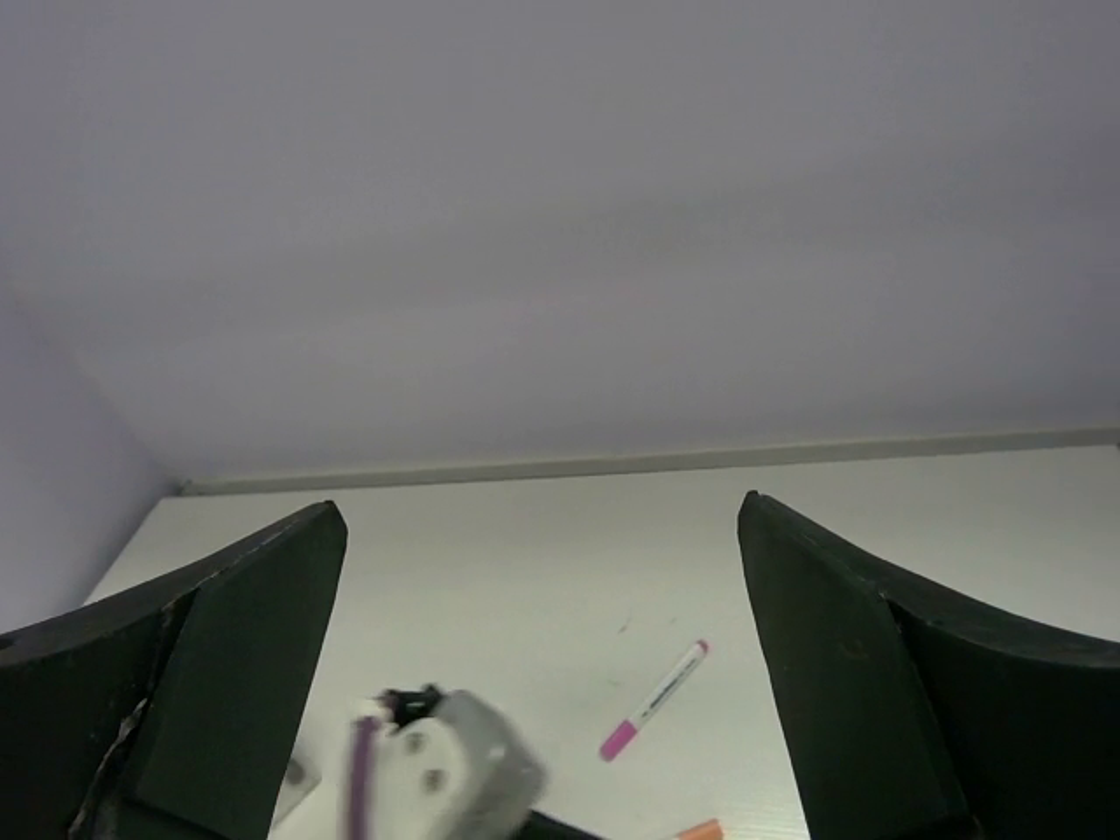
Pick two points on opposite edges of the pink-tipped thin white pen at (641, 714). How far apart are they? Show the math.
Physical size ≈ 12.7 cm
Edge pixels: (602, 758), (707, 643)
Size in the image = √((707 - 602)² + (758 - 643)²) = 156 px
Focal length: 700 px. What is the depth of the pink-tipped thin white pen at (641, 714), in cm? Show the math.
Distance from the camera = focal length · physical size / size in the image = 700 · 12.7 / 156 = 57.0 cm
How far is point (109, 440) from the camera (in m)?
0.867
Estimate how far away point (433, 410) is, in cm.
80.1
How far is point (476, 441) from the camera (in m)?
0.829
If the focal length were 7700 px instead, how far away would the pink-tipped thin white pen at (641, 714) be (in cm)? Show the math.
Distance from the camera = focal length · physical size / size in the image = 7700 · 12.7 / 156 = 626.9 cm
